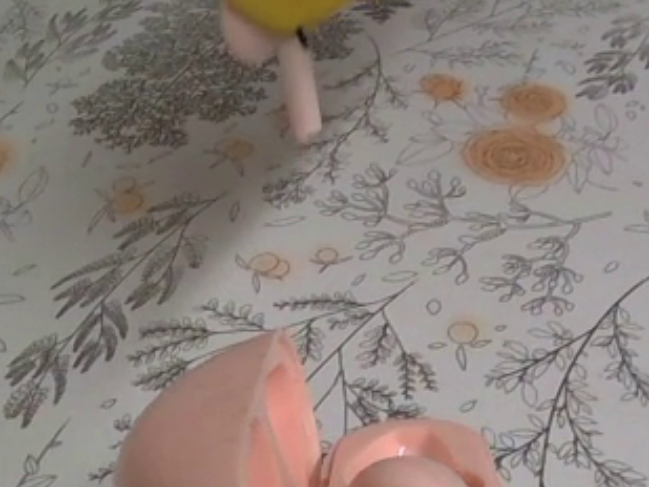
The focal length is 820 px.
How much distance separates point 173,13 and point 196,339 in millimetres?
218

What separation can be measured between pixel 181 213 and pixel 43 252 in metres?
0.05

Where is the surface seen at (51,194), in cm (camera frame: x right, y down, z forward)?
(-9.6, -1.6, 30.4)

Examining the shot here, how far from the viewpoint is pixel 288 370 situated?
95mm

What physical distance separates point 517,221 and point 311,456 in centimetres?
20.2

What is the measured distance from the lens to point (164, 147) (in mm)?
324

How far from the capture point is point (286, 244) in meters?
0.28

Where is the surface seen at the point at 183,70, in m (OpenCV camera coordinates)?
(-0.059, -0.073, 0.370)

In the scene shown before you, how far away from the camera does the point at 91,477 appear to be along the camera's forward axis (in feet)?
0.69

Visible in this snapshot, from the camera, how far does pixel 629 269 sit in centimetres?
25.9

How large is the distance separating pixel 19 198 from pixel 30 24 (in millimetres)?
137

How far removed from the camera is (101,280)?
268 mm

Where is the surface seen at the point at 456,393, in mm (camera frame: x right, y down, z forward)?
(37, 42, 224)

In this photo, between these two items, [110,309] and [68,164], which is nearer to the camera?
[110,309]

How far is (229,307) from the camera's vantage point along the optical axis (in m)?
0.26

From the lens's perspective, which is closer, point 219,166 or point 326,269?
point 326,269

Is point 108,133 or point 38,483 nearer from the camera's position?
point 38,483

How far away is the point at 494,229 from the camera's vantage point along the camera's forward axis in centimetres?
27.8

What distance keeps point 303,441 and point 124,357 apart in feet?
0.52

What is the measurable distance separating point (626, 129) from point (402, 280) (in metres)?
0.13

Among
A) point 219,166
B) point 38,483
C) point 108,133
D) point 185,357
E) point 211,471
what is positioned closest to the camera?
point 211,471

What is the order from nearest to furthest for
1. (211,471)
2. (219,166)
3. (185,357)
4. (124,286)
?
(211,471), (185,357), (124,286), (219,166)

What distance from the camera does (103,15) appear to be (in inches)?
16.28
